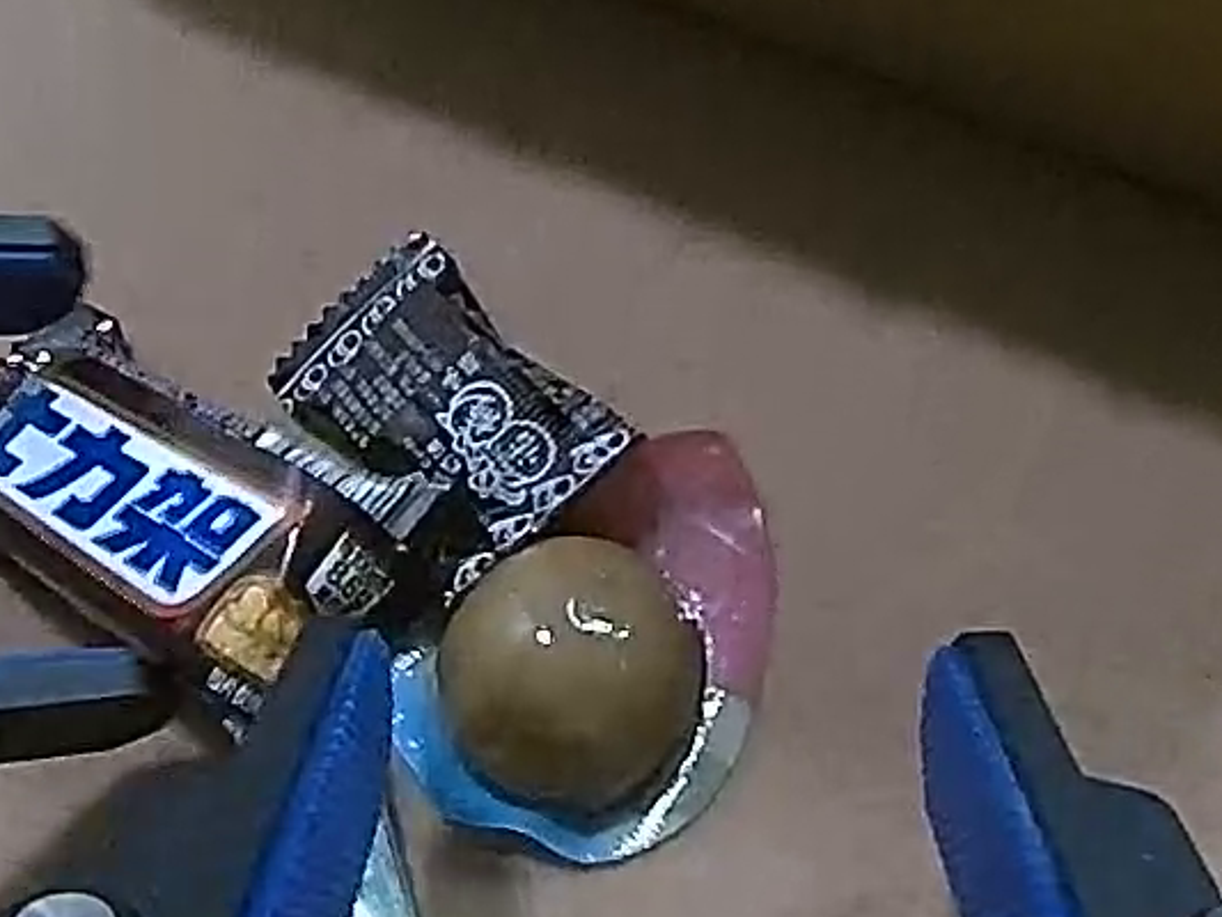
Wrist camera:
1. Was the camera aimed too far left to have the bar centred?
No.
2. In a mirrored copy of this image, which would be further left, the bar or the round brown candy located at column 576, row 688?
The round brown candy.
